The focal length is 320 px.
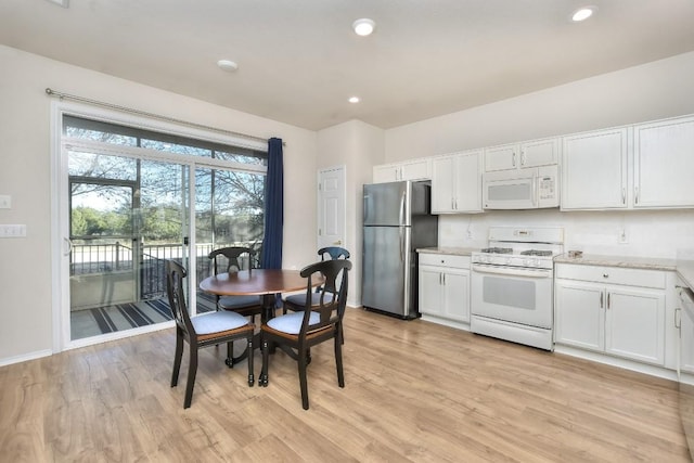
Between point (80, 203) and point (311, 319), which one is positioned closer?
point (311, 319)

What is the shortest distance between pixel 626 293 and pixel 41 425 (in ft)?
13.8

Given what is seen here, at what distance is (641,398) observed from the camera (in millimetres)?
2197

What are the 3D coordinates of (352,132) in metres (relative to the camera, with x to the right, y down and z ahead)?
(0.09, -1.42, 4.55)

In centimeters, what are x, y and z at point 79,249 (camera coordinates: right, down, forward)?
(-261, 18, 310)

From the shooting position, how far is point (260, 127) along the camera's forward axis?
14.5 ft

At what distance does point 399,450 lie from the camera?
1.70 m

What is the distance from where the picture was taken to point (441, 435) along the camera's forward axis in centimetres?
182

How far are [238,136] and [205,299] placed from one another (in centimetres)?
215

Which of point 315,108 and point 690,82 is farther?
point 315,108

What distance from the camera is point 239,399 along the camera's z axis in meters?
2.19

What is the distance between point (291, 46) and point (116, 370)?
3042 millimetres

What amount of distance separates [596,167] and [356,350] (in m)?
2.83

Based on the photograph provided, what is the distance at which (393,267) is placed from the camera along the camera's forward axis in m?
4.06

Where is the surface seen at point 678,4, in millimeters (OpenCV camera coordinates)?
(2223, -1521, 2127)

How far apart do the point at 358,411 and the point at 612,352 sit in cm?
224

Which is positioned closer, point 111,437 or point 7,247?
point 111,437

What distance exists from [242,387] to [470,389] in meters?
1.67

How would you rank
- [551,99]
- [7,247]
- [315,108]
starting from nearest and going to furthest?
1. [7,247]
2. [551,99]
3. [315,108]

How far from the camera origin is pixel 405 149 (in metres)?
4.80

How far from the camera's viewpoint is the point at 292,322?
233cm

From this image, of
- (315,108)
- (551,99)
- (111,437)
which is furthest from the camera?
(315,108)

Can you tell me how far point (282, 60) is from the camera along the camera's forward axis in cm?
287
